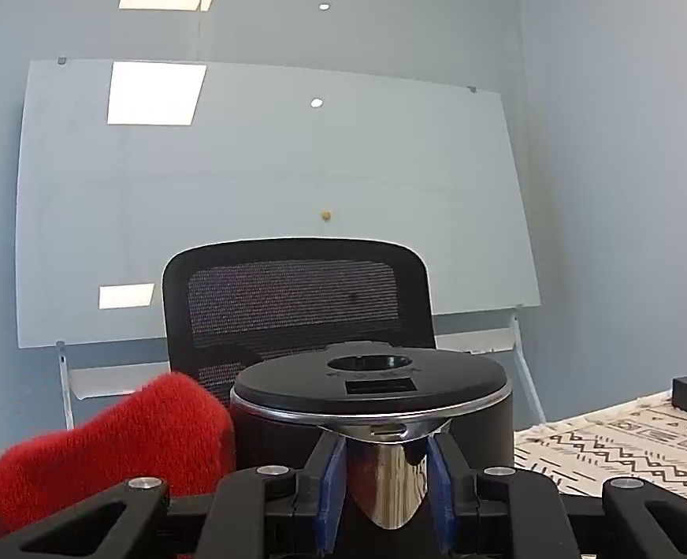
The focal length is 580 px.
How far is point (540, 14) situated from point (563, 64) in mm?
296

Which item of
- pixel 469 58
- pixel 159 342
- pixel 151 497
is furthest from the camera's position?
pixel 469 58

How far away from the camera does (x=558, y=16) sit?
207.1 cm

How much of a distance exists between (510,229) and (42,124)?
1634 mm

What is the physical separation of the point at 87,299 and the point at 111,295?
0.228 ft

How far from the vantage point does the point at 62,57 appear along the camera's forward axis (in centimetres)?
158.7

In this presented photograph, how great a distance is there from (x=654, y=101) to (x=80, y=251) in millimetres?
1846

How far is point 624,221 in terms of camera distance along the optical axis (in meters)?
1.805

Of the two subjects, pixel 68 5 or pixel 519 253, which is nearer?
pixel 68 5

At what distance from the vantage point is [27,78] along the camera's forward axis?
4.862 feet

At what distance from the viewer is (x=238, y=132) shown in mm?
1731

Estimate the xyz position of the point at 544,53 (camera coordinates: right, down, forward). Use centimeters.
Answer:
(80.8, -94.3, 215.1)

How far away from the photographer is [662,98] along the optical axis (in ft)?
5.404

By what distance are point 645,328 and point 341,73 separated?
1.347 meters

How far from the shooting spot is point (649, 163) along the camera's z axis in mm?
1710

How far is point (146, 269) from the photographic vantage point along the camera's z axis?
1533 mm

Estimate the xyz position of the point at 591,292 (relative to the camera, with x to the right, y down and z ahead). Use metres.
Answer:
(0.882, 0.039, 1.930)

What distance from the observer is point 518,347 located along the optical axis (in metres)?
2.017

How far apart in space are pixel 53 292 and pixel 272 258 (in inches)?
33.25

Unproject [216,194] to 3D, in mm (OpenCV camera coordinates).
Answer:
(-376, -252, 1664)

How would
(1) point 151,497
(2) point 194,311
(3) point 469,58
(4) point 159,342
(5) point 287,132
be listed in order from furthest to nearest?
(3) point 469,58 → (5) point 287,132 → (4) point 159,342 → (2) point 194,311 → (1) point 151,497

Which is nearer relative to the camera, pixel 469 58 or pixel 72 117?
pixel 72 117
